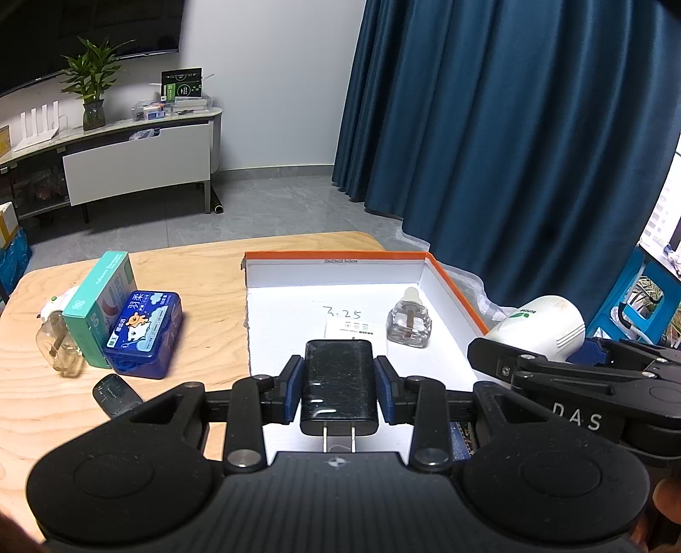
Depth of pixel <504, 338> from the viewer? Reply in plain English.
Along the camera's viewing axis, pixel <504, 338> is 15.5 centimetres out.
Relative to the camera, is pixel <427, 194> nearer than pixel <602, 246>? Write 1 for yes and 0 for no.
0
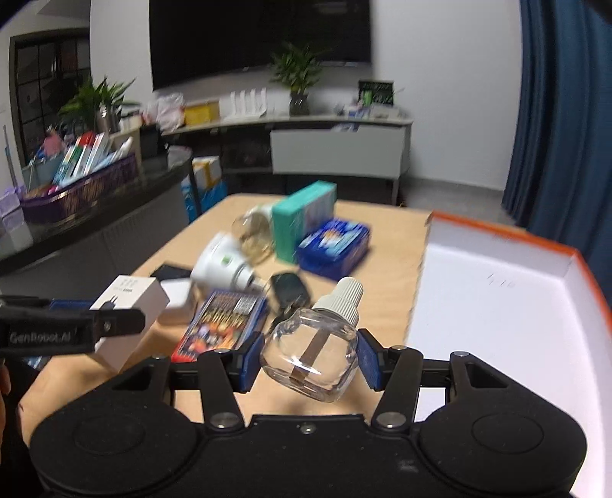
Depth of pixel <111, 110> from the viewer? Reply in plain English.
Along the camera's viewing axis, pixel <111, 110> is 56.0 centimetres out.
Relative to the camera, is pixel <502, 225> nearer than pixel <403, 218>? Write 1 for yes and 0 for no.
0
